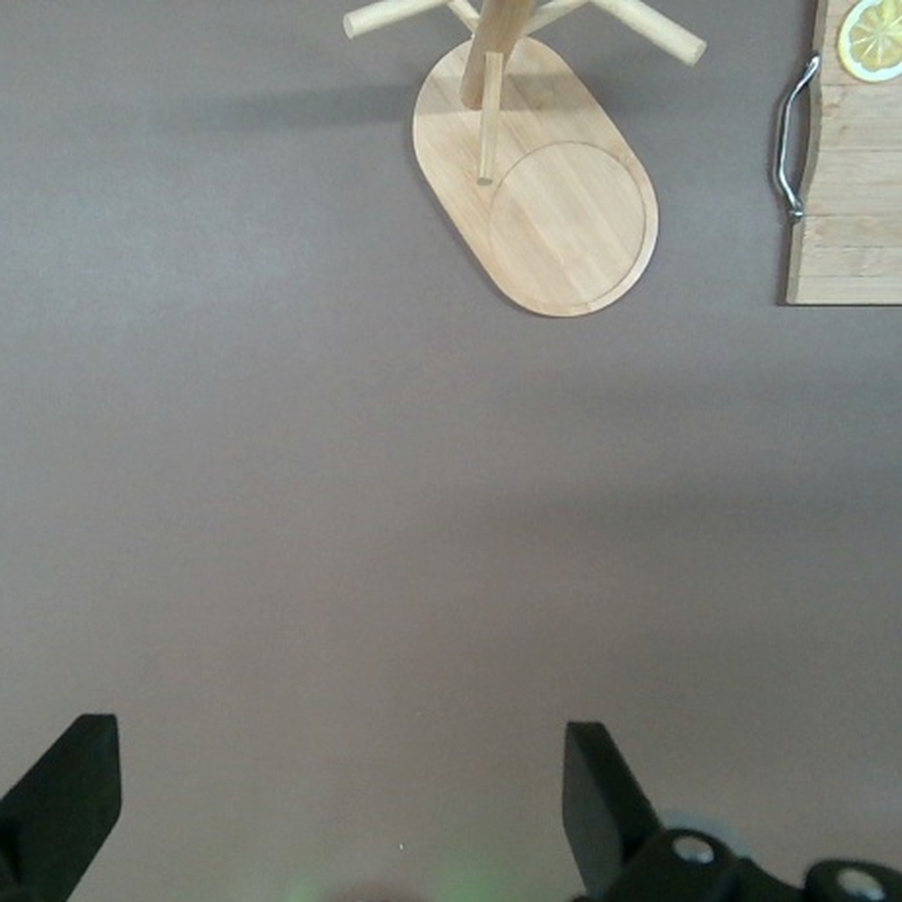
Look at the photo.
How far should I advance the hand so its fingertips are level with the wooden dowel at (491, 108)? 278 millimetres forward.
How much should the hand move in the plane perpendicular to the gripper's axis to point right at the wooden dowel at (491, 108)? Jog 66 millimetres right and 244 millimetres up.
